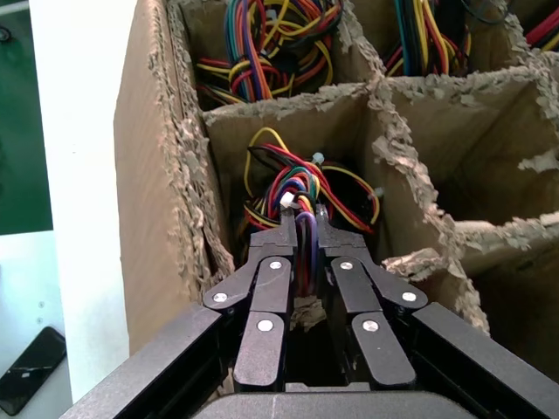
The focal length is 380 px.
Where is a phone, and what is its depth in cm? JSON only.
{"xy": [27, 370], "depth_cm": 78.7}
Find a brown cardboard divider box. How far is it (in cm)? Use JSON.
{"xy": [159, 175], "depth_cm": 16.4}
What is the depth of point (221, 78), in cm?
21.2
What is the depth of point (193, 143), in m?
0.169
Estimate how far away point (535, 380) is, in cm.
7.3
